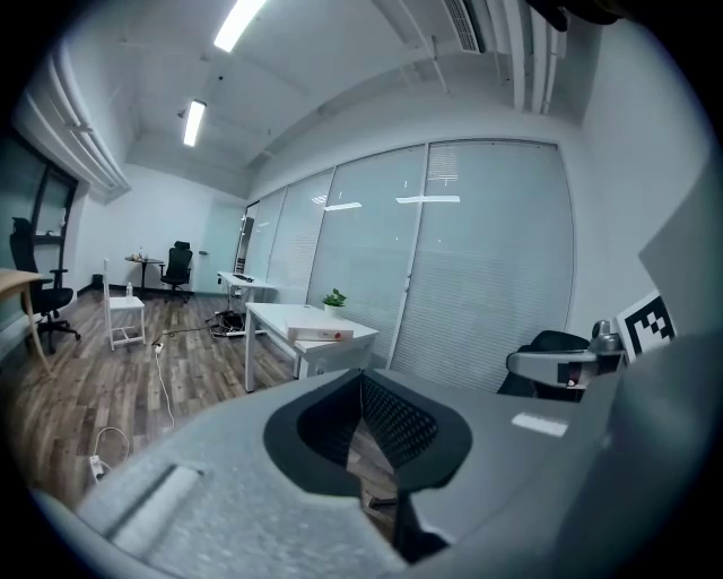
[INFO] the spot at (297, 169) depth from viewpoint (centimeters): 234.1
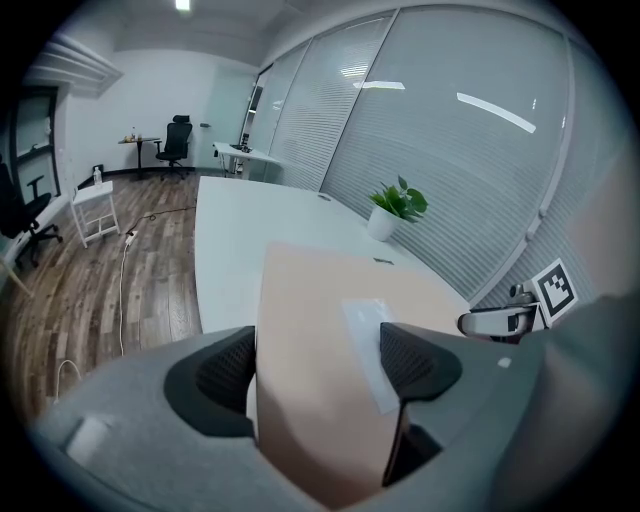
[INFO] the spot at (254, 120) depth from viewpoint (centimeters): 195.9
